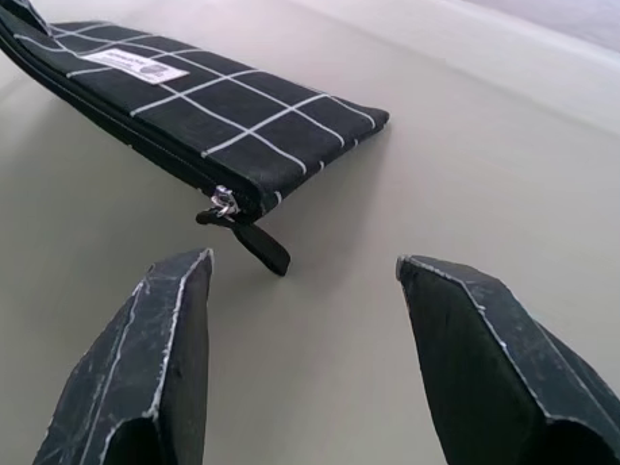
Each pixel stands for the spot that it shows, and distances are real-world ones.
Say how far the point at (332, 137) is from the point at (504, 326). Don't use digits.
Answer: Sixteen centimetres
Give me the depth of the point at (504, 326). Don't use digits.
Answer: Seven centimetres
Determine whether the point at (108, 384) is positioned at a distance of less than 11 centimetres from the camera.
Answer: Yes
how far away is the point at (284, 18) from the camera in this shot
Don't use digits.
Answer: Thirty-three centimetres
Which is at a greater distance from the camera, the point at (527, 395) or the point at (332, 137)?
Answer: The point at (332, 137)
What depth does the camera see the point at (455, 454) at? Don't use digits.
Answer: Eight centimetres
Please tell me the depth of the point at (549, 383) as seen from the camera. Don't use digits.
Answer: Six centimetres
